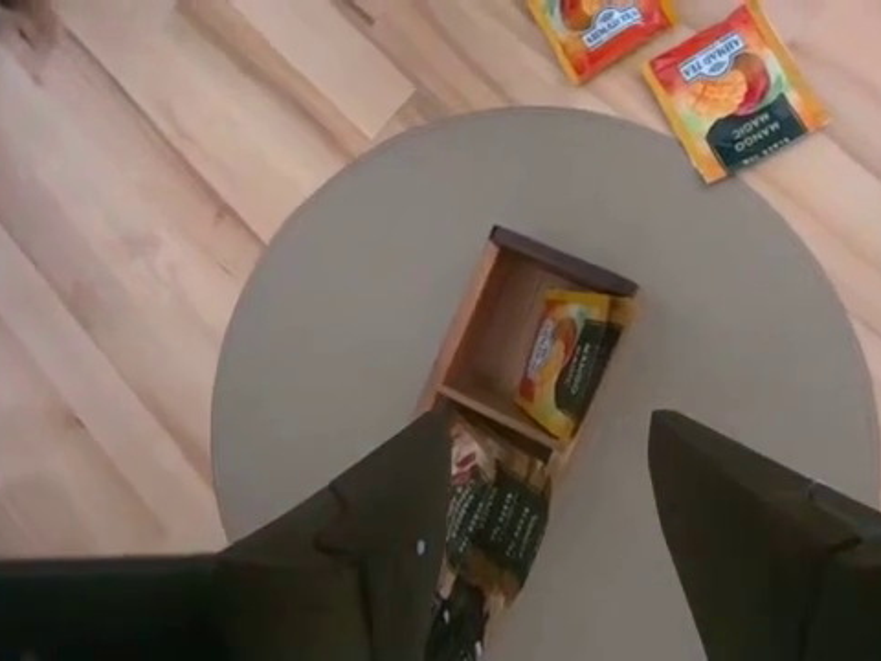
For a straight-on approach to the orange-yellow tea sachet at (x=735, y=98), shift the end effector 11.0cm to the right and 6.3cm up.
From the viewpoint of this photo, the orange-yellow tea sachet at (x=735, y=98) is 30.3cm away.
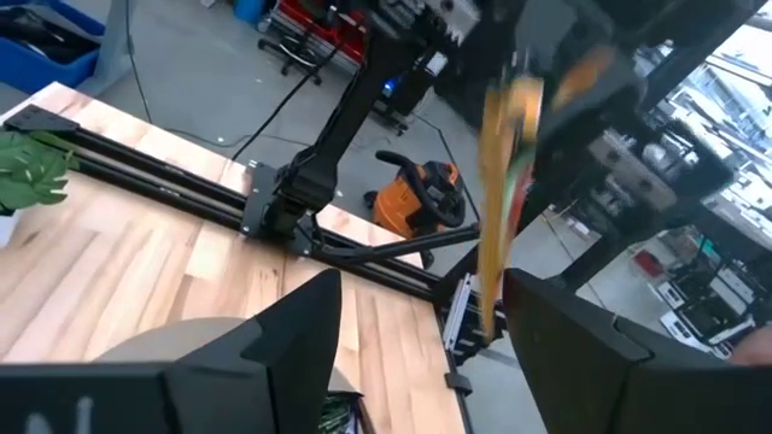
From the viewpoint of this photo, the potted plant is 37.3cm away.
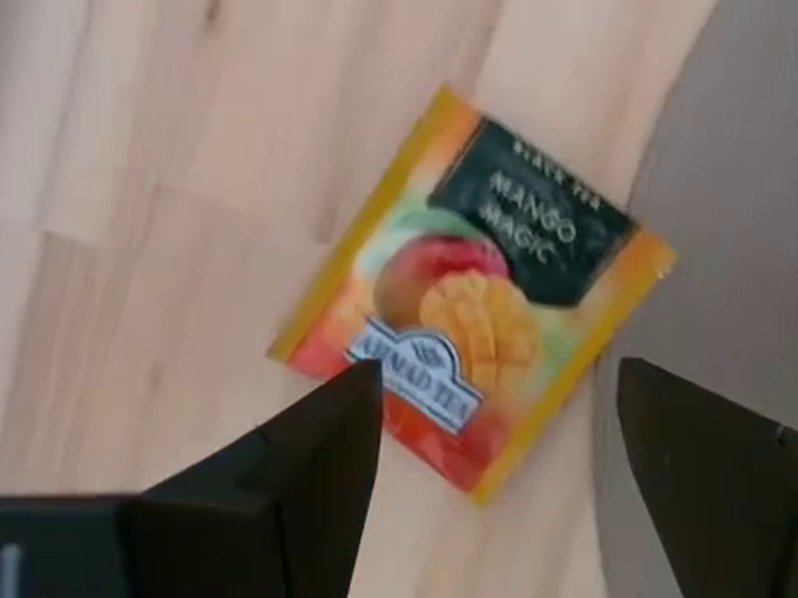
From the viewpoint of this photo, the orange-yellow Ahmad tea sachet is 12.9cm away.
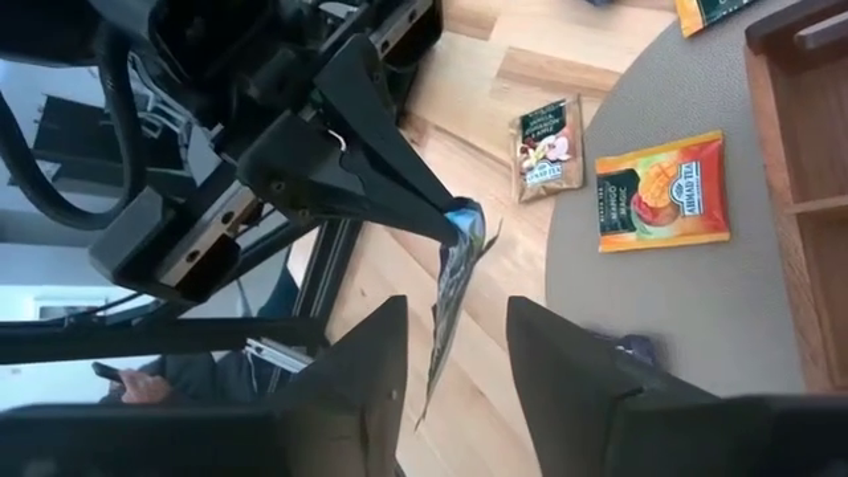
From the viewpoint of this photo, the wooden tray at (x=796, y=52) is 19.6cm away.
